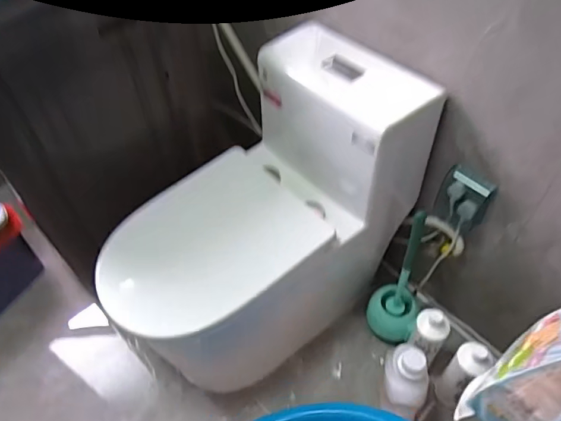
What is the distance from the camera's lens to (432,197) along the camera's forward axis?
103.6 centimetres

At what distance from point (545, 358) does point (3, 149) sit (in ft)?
3.327

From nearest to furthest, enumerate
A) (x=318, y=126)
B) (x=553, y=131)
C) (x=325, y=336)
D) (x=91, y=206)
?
(x=553, y=131) < (x=318, y=126) < (x=91, y=206) < (x=325, y=336)

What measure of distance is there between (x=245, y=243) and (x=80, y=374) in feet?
1.835

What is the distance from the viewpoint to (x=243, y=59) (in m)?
1.164

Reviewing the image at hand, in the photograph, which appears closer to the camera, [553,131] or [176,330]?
[553,131]

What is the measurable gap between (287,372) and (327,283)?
10.56 inches

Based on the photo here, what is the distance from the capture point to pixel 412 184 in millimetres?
1059

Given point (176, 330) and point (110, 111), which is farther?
point (176, 330)

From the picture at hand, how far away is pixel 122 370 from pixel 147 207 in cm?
49.2

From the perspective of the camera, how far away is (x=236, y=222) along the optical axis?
1.128 meters

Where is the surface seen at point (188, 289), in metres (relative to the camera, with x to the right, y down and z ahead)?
(-0.222, 0.189, 1.083)

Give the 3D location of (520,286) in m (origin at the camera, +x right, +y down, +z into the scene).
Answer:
(0.551, 0.175, 1.033)

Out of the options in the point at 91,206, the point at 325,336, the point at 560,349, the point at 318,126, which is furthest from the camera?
the point at 325,336

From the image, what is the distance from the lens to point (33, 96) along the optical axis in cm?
86.0

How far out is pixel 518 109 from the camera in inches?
30.81

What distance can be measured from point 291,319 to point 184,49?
70.3cm

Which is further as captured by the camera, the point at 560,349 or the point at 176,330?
the point at 176,330

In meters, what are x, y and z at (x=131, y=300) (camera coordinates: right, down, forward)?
(-0.330, 0.199, 0.997)

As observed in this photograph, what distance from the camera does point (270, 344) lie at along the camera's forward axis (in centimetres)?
114.6

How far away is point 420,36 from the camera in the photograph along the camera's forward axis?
858mm

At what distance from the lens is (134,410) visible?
1.137 metres

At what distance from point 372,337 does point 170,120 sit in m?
0.787
